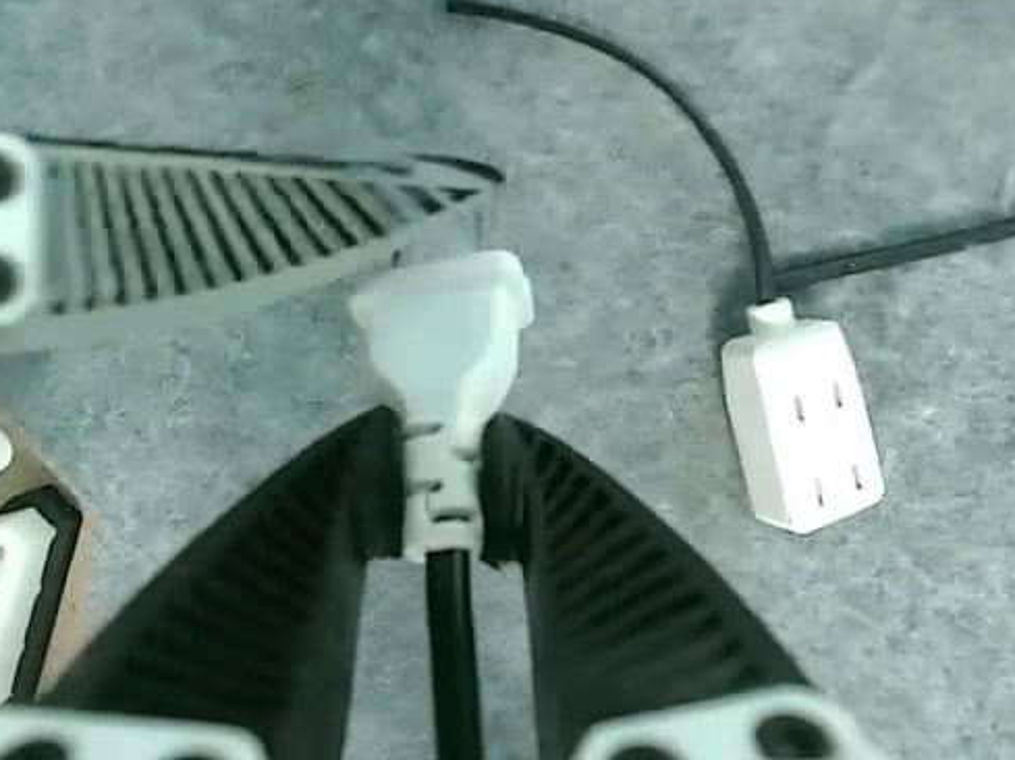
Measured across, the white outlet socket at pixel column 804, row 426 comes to 3 cm.
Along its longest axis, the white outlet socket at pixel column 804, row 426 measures 6 cm.
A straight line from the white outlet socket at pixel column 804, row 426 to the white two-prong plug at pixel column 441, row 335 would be 12 cm long.
